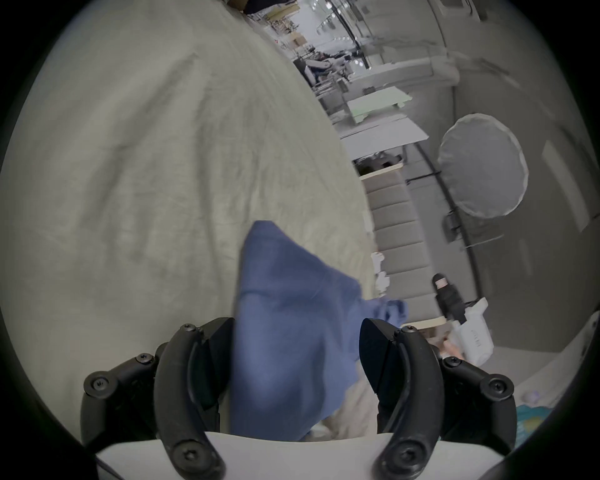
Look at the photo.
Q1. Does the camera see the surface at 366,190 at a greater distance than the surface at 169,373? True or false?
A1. true

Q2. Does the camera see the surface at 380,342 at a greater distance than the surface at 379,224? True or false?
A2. false

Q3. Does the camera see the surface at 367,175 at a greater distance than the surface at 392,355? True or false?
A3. true

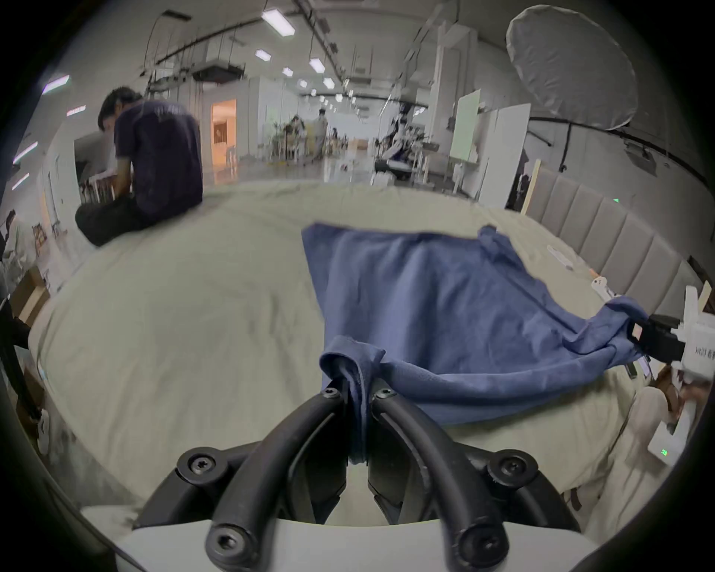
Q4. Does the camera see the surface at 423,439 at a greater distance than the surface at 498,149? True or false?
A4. false

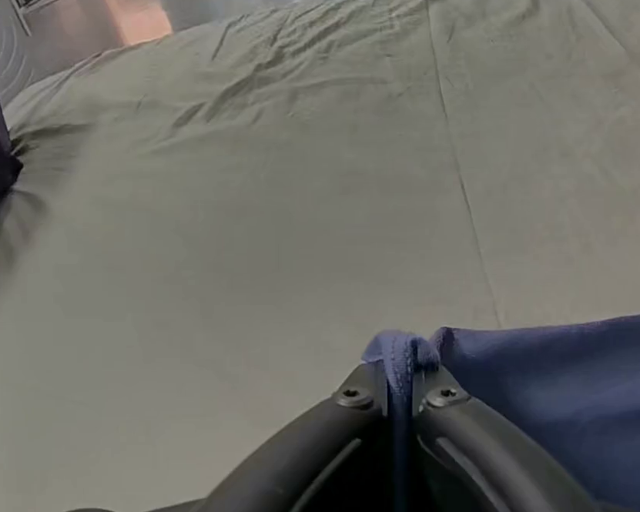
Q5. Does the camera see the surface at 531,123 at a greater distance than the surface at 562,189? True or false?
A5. true

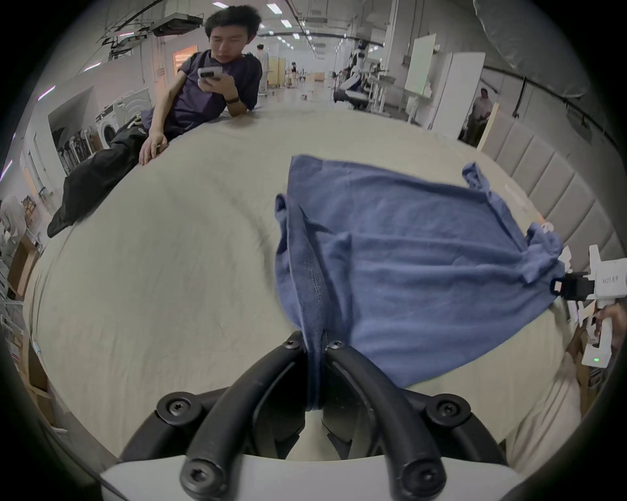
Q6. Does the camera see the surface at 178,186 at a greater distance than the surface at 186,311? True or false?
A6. true

